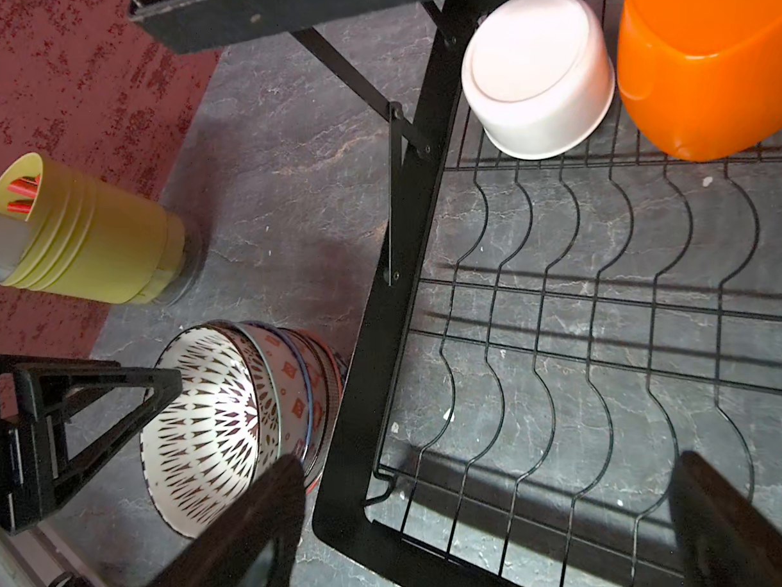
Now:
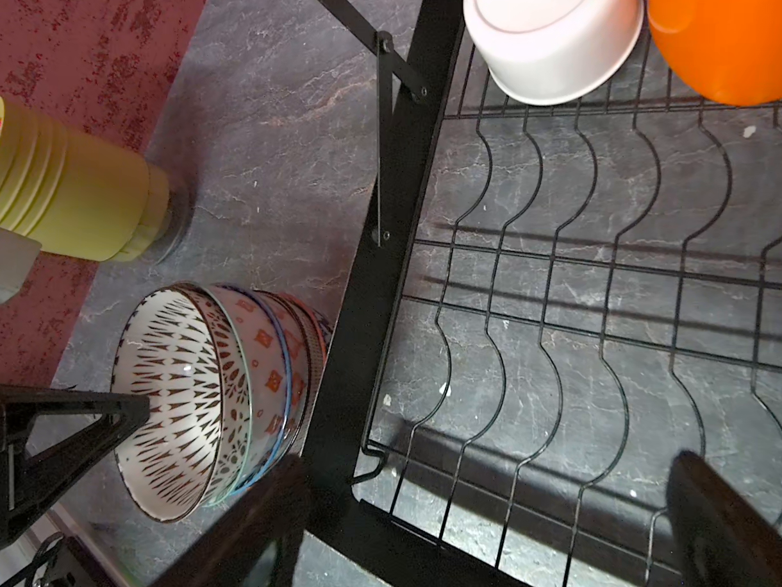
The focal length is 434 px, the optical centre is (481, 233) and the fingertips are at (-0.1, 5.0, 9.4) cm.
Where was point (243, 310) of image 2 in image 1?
[271, 345]
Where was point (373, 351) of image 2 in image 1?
[384, 380]
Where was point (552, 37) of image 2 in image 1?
[539, 105]
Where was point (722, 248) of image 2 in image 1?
[688, 282]
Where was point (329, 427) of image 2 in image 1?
[346, 451]
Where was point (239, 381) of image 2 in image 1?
[272, 409]
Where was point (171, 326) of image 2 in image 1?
[198, 360]
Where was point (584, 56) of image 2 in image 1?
[566, 120]
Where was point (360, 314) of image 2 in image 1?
[374, 346]
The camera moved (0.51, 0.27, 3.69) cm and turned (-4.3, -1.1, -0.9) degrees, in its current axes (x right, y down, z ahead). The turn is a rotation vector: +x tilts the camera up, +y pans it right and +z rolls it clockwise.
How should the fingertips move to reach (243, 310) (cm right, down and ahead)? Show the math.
Same point in image 1: (271, 345)
Lens distortion: small
With the camera's turn undone = (271, 345) rotated by (4.3, 1.1, 0.9) degrees = (283, 307)
Disparity in x = 283 - 243 = 40 px
Pixels from centre = 283 - 481 = -198 px
Depth = (focal length * move right - pixels from centre * move ahead) / disparity = (434 * 0.51 - (-198) * 3.69) / 40 = (221.34 - (-730.62)) / 40 = 951.96 / 40 = 23.8 cm
Right of the camera: about -13.1 cm
Down from the camera: about 4.0 cm
Offset = (right, down, depth) - fingertips = (-13.1, 4.0, 23.8) - (-0.1, 5.0, 9.4) = (-13.0, -1.0, 14.4) cm
Between the fingers? no
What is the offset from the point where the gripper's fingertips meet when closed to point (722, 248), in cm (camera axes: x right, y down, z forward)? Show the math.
Same point in image 1: (688, 282)
Lens distortion: small
With the camera's turn undone = (688, 282) rotated by (4.3, 1.1, 0.9) degrees = (697, 253)
Disparity in x = 697 - 722 = -25 px
Pixels from centre = 697 - 481 = 216 px
Depth = (focal length * move right - pixels from centre * move ahead) / disparity = (434 * 0.51 - 216 * 3.69) / (-25) = (221.34 - 797.04) / (-25) = -575.7 / (-25) = 23.0 cm
Right of the camera = (x - centre x) * depth / focal length = (722 - 481) * 23.0 / 434 = 12.8 cm
Down from the camera = (y - centre y) * depth / focal length = (248 - 233) * 23.0 / 434 = 0.8 cm
Offset = (right, down, depth) - fingertips = (12.8, 0.8, 23.0) - (-0.1, 5.0, 9.4) = (12.9, -4.2, 13.6) cm
Between the fingers? no
